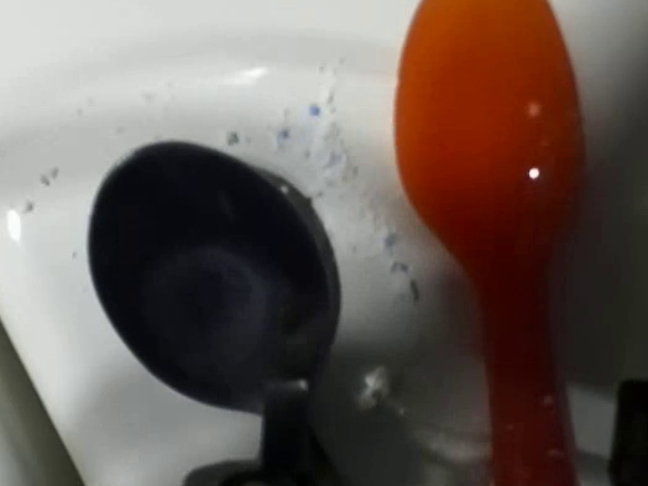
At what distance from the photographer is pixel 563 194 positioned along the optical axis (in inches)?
6.22

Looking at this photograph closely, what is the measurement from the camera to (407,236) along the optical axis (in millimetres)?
168

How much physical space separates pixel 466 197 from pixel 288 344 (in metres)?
0.04

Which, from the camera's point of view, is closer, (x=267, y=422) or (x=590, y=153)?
(x=267, y=422)

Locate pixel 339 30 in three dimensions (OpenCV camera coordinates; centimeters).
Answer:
(0.3, -3.7, 16.5)

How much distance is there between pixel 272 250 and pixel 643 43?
0.250 ft

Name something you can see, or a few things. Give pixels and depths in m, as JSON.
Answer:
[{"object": "orange-red spoon", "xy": [489, 104], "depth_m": 0.152}, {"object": "dark round-bowled spoon", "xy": [210, 277], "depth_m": 0.155}]

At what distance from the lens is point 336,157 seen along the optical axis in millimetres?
165

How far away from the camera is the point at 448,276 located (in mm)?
169

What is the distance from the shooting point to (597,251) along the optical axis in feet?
0.57

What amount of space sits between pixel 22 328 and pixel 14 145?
33 millimetres

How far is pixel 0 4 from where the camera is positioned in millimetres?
172

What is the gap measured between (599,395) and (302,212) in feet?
0.23

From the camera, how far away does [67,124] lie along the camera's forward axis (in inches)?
6.49

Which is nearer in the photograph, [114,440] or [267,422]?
[267,422]

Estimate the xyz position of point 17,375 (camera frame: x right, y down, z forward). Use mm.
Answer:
(-57, 25, 168)

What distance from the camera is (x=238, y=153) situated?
16.4cm
